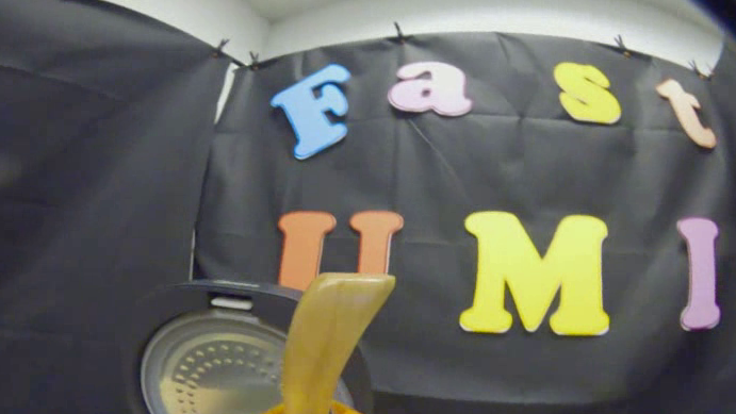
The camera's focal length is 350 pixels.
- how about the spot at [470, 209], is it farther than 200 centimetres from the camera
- no
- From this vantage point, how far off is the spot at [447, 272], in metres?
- 0.747 metres
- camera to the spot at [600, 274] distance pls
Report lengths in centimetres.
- 66.0 centimetres
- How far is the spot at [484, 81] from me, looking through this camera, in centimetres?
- 94.0 centimetres
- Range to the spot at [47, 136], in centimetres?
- 56.2 centimetres
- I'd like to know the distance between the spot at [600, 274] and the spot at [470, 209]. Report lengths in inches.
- 14.5 inches
